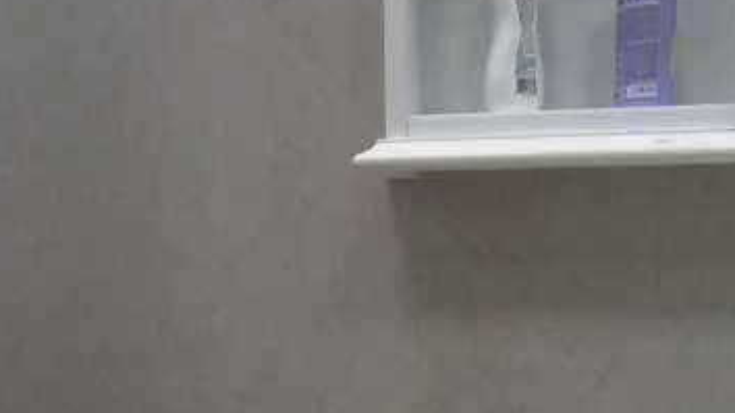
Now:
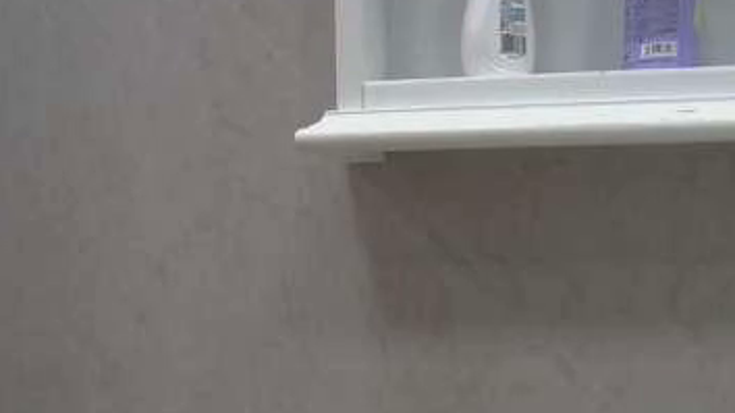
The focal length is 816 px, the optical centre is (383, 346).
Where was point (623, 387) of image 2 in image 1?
[616, 363]
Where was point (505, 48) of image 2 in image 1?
[520, 89]
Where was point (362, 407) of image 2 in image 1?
[399, 382]
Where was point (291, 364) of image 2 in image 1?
[340, 346]
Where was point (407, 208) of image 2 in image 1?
[438, 216]
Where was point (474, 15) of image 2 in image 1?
[495, 63]
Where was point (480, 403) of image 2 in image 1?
[498, 378]
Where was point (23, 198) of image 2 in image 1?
[113, 207]
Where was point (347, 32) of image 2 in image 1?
[395, 76]
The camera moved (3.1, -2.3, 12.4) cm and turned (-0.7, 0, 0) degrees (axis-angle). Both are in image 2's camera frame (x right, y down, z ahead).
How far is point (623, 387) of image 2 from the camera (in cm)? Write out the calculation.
Same point in image 1: (616, 363)
Lens distortion: small
Without the rotation = (616, 363) rotated by (0.7, 0, 0) degrees = (616, 353)
Disparity in y = 353 - 387 = -34 px
Pixels from centre = 353 - 346 = 7 px
Depth = (focal length * move down - pixels from centre * move ahead) / disparity = (816 * (-2.3) - 7 * 12.4) / (-34) = (-1876.8 - 86.8) / (-34) = -1963.6 / (-34) = 57.8 cm
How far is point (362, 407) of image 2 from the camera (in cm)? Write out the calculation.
Same point in image 1: (399, 382)
Lens distortion: small
Without the rotation = (399, 382) rotated by (0.7, 0, 0) degrees = (399, 372)
Disparity in x = 399 - 362 = 37 px
Pixels from centre = 399 - 383 = 16 px
Depth = (focal length * move right - pixels from centre * move ahead) / disparity = (816 * 3.1 - 16 * 12.4) / 37 = (2529.6 - 198.4) / 37 = 2331.2 / 37 = 63.0 cm
